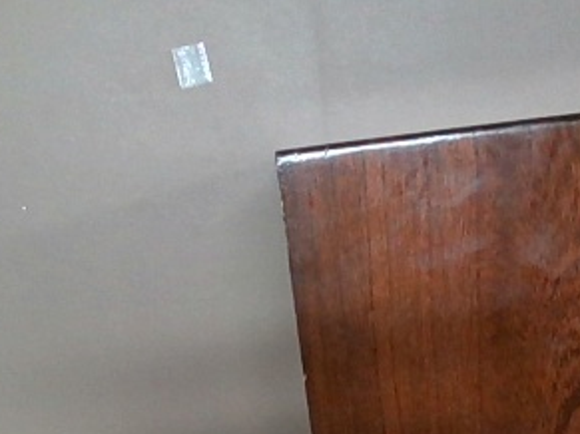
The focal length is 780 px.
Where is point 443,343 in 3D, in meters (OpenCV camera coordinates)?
(0.076, 0.063, 0.379)

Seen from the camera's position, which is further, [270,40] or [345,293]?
[270,40]

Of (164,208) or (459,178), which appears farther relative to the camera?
(164,208)

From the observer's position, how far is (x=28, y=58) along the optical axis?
1.909 ft

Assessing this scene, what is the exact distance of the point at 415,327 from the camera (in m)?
0.38

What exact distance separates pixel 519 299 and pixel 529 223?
37 millimetres

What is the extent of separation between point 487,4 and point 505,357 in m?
0.30

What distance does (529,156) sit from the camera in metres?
0.37

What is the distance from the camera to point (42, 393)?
596 mm

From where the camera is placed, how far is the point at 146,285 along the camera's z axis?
23.25 inches

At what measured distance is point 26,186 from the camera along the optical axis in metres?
0.59

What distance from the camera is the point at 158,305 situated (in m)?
0.59

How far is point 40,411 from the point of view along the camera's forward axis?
1.959 feet

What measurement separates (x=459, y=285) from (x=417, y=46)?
25.6cm

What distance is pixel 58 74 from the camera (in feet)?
1.91

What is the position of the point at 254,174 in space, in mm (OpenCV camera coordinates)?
(-27, -31, 585)

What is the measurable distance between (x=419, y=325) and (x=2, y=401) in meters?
0.38

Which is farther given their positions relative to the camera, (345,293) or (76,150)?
(76,150)

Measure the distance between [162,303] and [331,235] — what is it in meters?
0.25

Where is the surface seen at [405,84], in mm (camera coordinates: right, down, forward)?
(85, -96, 580)

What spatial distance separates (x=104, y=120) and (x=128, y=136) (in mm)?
21
